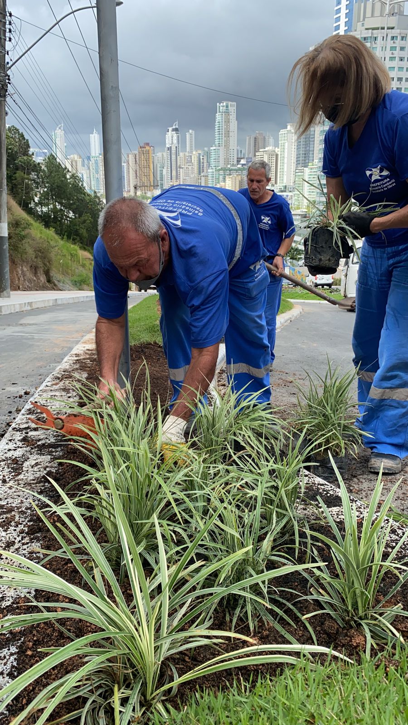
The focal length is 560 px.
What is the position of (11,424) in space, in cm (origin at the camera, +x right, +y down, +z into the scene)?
(-130, 42, 378)

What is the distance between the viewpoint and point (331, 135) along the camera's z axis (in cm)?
308

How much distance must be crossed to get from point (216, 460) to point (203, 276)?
827mm

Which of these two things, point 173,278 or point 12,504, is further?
point 173,278

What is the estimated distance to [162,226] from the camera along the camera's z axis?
8.05 feet

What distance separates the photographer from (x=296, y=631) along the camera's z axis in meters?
1.58

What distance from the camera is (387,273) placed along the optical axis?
122 inches

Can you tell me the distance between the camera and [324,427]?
2961 mm

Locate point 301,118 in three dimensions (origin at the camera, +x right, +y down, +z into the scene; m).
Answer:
(0.51, -1.28, 2.93)

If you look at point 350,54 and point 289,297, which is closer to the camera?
point 350,54

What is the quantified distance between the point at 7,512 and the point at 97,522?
36cm

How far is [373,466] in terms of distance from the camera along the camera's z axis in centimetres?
297

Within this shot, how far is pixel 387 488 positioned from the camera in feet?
9.23

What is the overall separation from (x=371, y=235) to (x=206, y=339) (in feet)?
4.07

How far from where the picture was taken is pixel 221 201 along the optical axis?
306cm

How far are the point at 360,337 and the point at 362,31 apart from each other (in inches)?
2758

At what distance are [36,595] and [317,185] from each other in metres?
2.83

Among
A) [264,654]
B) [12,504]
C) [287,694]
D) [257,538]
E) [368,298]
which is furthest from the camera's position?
[368,298]

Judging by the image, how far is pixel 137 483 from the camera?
1.88 m

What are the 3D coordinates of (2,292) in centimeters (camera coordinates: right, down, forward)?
(-621, -216, 1731)

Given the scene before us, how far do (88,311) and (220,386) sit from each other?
9.43 metres

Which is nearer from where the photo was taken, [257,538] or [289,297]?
[257,538]

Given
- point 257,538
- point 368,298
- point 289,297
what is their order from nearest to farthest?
point 257,538 → point 368,298 → point 289,297
